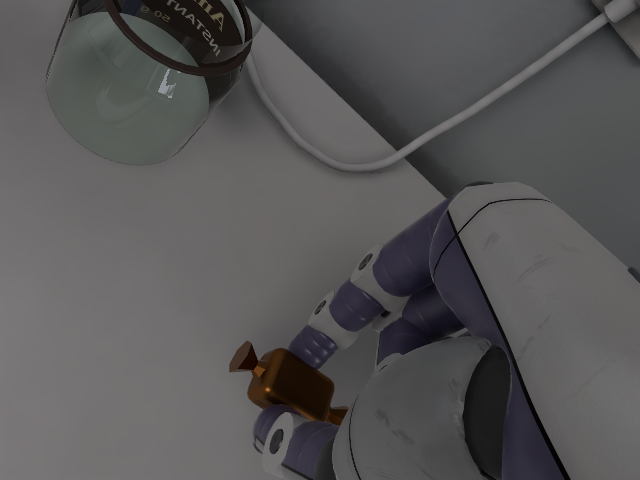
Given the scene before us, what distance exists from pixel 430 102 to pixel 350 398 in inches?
8.67

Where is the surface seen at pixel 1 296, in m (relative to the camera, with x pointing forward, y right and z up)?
(0.231, -0.128, -0.023)

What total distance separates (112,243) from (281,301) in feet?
0.302

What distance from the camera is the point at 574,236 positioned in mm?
111

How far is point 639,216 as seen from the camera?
1.365 ft

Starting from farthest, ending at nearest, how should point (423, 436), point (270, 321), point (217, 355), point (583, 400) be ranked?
point (270, 321) > point (217, 355) > point (423, 436) > point (583, 400)

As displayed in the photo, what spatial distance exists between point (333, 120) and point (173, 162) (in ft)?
0.417

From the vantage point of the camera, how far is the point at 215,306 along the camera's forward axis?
0.285 m

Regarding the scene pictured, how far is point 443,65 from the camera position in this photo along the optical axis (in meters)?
0.391

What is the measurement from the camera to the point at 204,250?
29.3cm

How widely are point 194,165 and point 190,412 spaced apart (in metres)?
0.128

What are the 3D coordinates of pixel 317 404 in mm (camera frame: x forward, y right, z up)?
(189, -1, -54)

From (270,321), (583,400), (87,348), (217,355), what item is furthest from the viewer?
(270,321)

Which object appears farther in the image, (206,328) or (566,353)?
(206,328)

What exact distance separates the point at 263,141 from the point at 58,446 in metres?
0.195

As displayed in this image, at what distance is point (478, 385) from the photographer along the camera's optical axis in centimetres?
9.5

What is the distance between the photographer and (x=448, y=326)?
0.548 ft

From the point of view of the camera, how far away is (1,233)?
24.0cm

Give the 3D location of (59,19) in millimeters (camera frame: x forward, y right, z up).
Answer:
(292, -132, 112)

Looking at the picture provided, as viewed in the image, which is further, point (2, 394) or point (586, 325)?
point (2, 394)

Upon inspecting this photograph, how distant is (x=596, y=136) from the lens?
0.385 metres

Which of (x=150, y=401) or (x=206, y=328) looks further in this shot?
(x=206, y=328)

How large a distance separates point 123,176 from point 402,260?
0.174 meters
